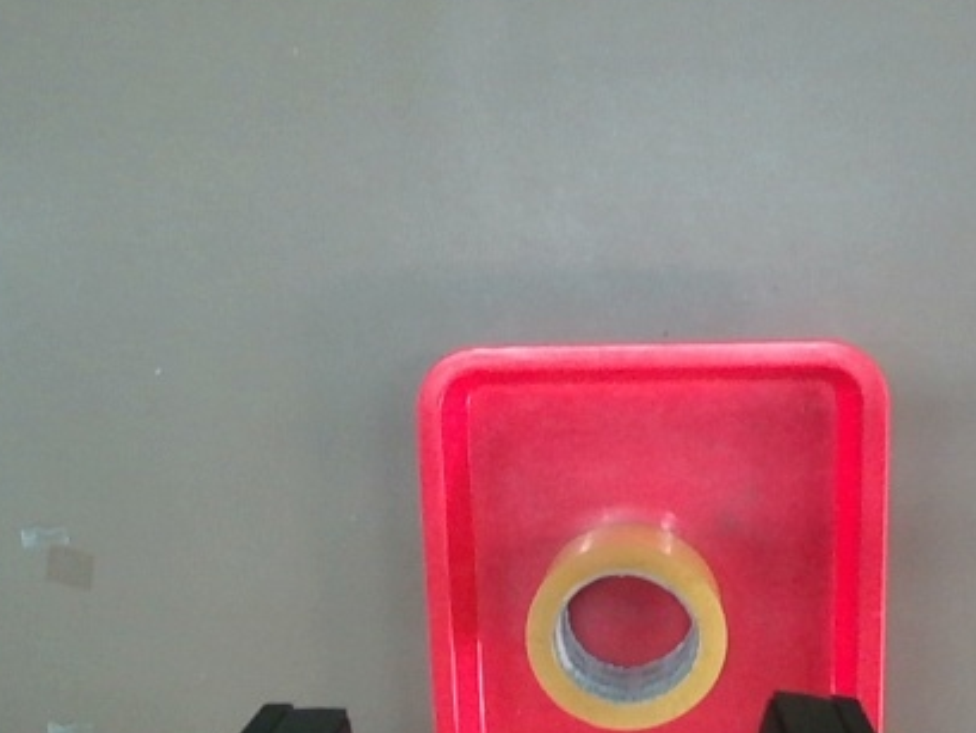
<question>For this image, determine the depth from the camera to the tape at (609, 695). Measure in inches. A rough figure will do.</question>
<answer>21 inches.</answer>
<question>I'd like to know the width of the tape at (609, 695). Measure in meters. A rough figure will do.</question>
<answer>0.11 meters.</answer>
